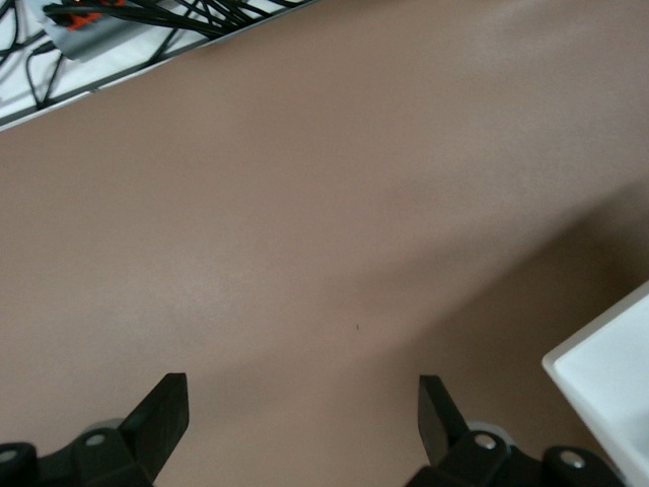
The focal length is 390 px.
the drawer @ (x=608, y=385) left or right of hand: right
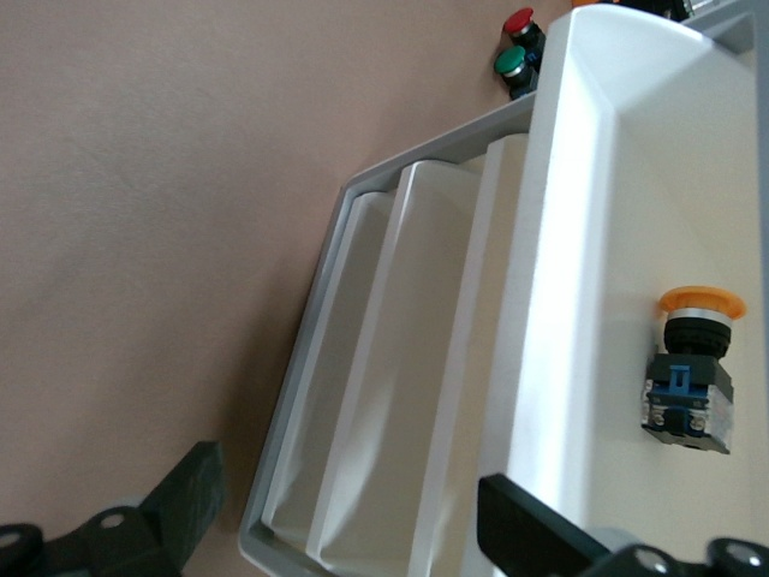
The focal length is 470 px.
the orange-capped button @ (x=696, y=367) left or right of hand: right
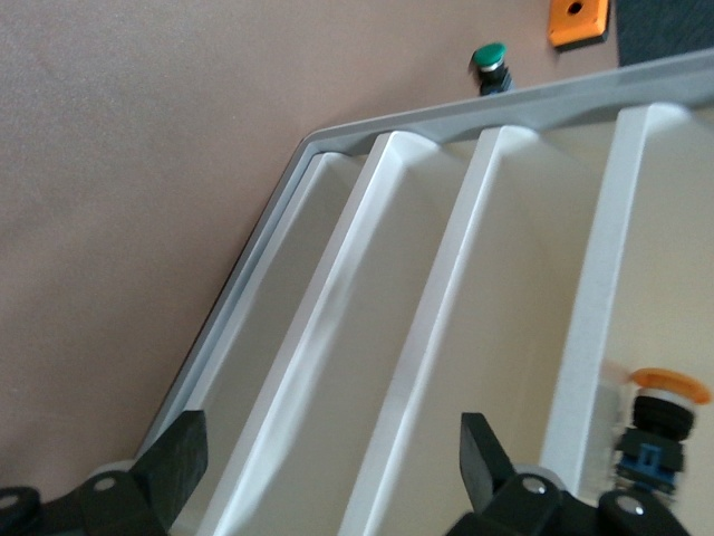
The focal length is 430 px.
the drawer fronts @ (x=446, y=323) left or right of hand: right
